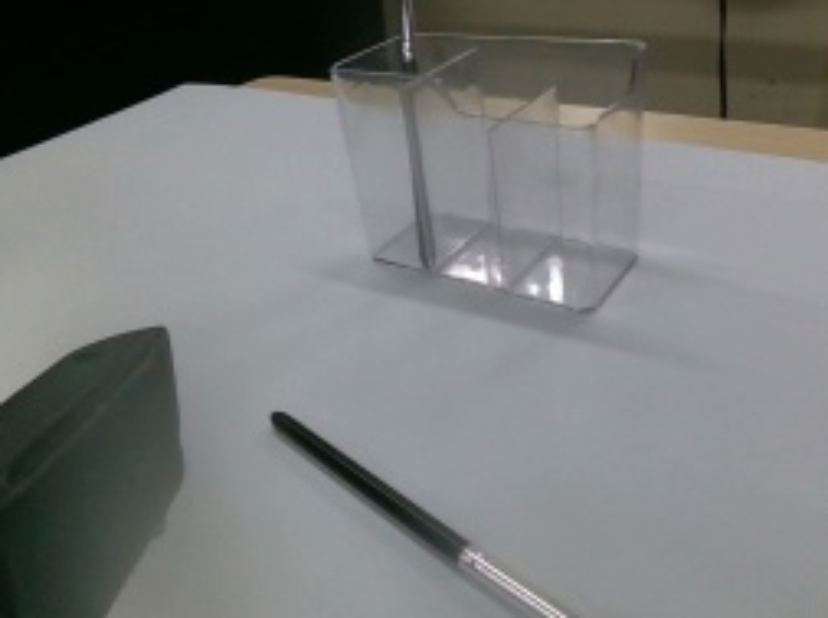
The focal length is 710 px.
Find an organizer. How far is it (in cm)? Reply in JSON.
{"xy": [489, 129], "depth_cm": 28.3}
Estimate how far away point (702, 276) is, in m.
0.320
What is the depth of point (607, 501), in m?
0.224
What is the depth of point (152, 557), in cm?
22.8
